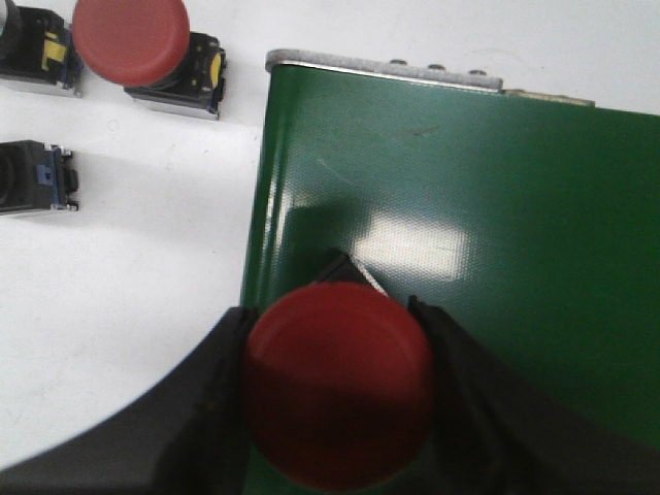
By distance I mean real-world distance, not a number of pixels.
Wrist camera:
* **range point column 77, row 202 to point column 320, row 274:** 14.3 cm.
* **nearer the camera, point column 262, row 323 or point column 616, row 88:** Point column 262, row 323.
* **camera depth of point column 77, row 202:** 24.3 cm.
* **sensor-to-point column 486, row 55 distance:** 24.4 cm.
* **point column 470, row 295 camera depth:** 17.4 cm.
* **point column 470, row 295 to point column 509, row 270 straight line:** 1.6 cm.
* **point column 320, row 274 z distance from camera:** 16.6 cm.
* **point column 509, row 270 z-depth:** 17.4 cm.
